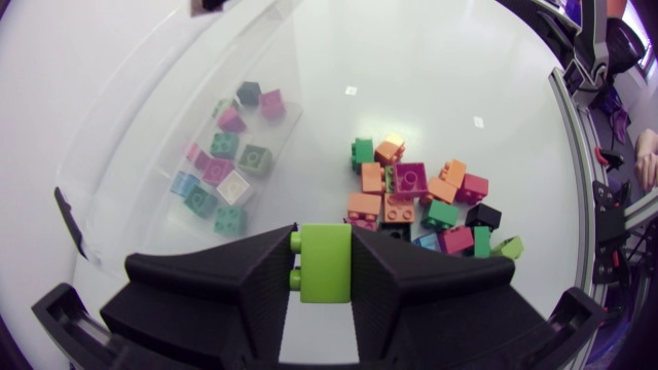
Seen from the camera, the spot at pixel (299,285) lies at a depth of 8.2 centimetres.
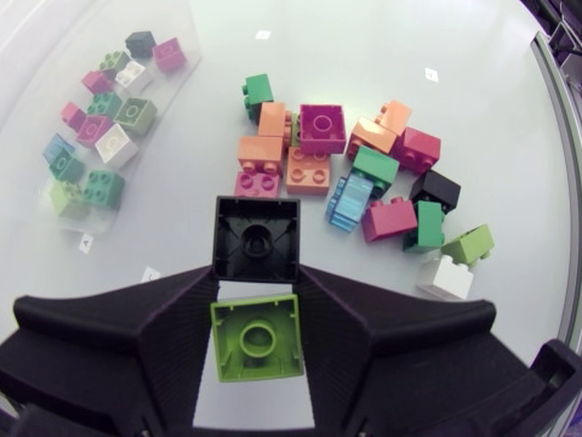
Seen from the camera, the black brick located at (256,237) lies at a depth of 10.9 centimetres.
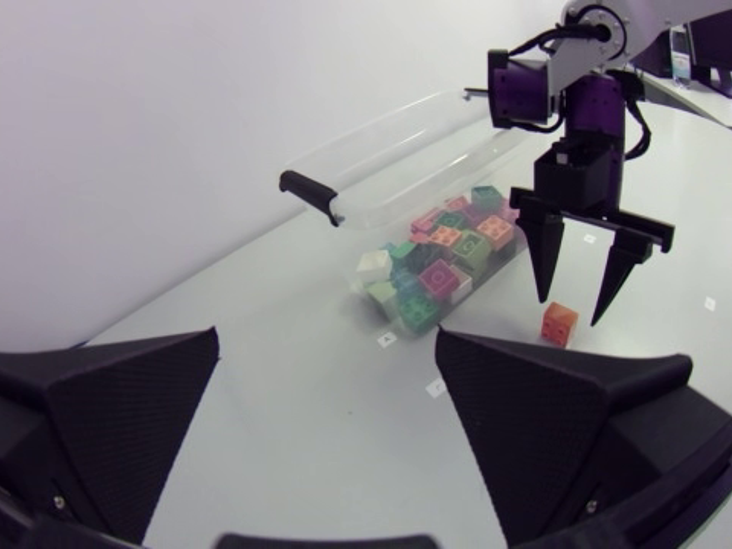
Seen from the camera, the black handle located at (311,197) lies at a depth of 27.1 centimetres.
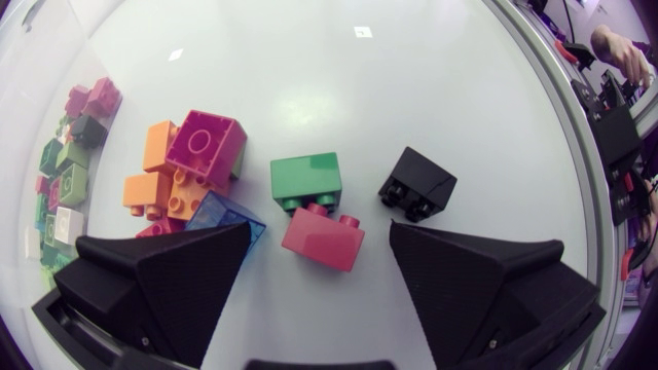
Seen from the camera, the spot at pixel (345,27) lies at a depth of 19.2 centimetres.
